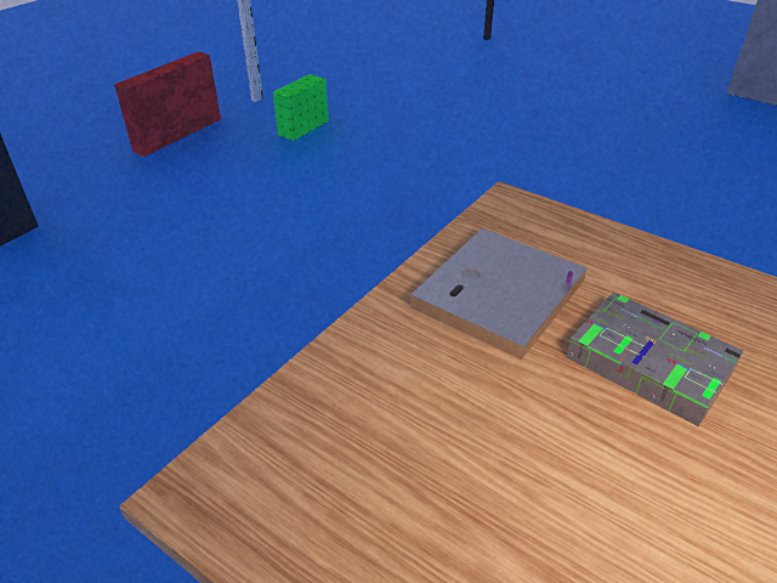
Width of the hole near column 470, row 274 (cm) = 3.1
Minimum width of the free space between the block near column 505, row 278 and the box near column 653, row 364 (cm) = 4.9
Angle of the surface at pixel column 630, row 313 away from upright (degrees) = 90
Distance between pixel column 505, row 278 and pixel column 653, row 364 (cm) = 25.8
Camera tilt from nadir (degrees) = 50
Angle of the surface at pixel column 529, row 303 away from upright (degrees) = 90
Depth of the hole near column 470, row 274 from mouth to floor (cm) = 0.6
